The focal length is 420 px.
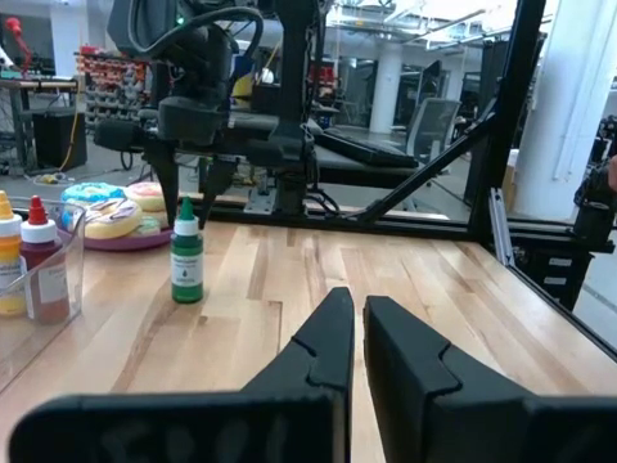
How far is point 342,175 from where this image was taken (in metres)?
1.06

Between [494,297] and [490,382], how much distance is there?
22.12 inches

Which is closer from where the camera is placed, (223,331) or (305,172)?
(223,331)

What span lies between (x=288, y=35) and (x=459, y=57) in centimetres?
450.5

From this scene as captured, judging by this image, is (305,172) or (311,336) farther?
(305,172)

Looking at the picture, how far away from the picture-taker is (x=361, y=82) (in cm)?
466.5

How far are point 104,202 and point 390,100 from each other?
4.59m

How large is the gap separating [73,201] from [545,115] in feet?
12.94

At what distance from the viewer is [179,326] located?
43.6 centimetres

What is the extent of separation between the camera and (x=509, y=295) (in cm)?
57.7

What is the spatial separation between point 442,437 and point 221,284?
491mm

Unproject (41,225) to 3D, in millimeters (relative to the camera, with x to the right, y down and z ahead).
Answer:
(-247, -5, 393)

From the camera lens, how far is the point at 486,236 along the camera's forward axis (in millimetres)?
784

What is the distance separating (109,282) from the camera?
508 mm

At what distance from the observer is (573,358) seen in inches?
17.29

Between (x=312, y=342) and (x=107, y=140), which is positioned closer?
(x=312, y=342)

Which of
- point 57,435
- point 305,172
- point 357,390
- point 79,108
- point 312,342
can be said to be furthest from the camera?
point 79,108

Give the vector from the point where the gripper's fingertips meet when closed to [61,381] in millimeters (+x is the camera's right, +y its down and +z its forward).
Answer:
(-216, 102, 235)

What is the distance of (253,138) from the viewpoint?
49.1 cm

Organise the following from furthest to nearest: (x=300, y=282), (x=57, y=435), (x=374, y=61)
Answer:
(x=374, y=61) > (x=300, y=282) > (x=57, y=435)

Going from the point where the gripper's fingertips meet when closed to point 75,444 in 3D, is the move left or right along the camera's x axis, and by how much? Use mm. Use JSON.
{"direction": "left", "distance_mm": 35}

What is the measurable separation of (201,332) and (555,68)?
401.7 cm

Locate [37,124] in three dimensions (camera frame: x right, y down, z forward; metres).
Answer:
(-2.318, -0.920, 3.638)

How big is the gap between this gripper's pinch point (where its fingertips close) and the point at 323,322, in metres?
0.03

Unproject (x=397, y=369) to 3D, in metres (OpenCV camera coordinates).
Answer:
(0.016, 0.025, 0.075)

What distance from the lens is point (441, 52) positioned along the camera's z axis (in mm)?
4540

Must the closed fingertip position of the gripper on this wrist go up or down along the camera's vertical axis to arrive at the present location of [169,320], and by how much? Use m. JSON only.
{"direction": "down", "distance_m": 0.074}
